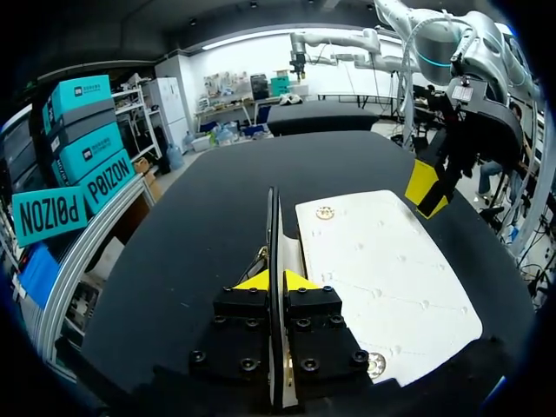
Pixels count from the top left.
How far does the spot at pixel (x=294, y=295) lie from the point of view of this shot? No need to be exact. approx. 0.08 meters
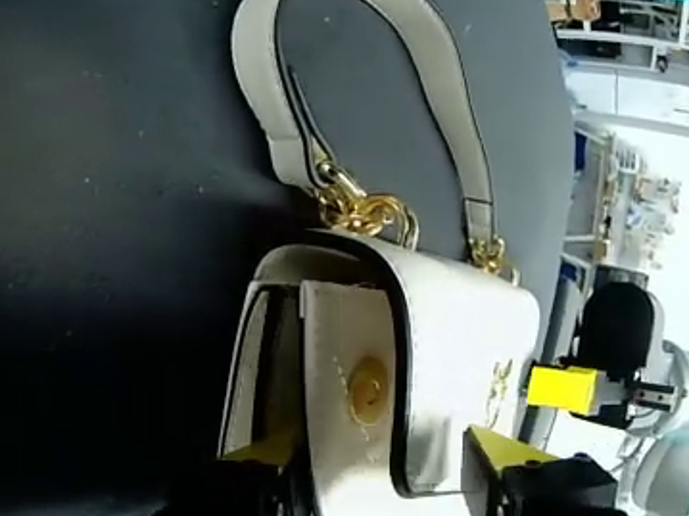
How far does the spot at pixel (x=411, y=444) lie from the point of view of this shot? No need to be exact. approx. 0.10 meters
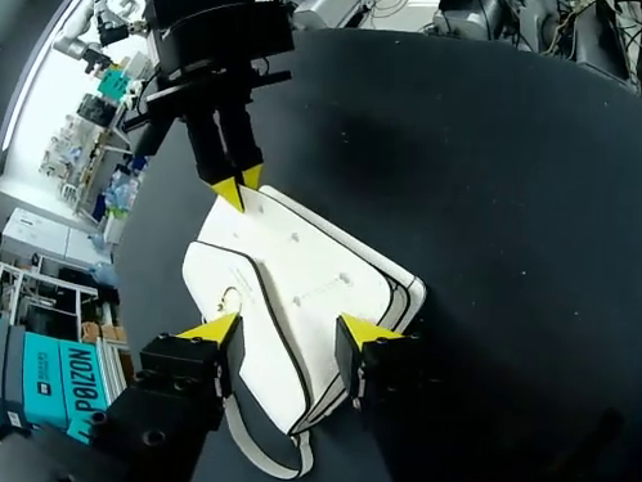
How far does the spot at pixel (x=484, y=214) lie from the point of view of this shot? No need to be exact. approx. 0.16 meters
